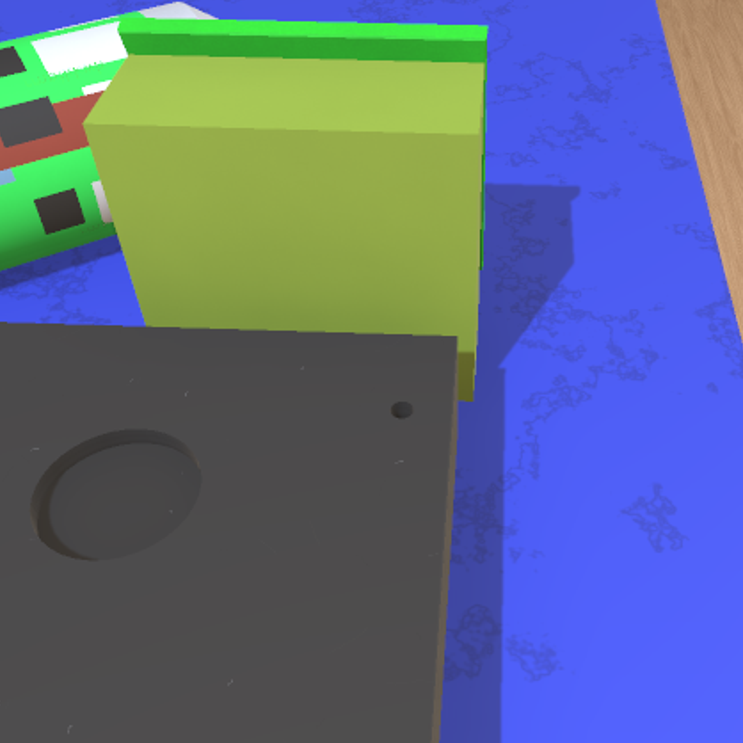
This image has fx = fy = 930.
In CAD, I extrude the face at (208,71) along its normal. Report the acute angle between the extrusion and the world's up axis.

0°

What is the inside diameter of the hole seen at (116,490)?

1.5 inches

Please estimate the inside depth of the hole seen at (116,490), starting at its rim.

0.2 inches

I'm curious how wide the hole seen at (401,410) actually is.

0.2 inches

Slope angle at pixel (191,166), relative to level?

90°

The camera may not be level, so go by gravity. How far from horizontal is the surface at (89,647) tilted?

0°

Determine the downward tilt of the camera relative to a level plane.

44°

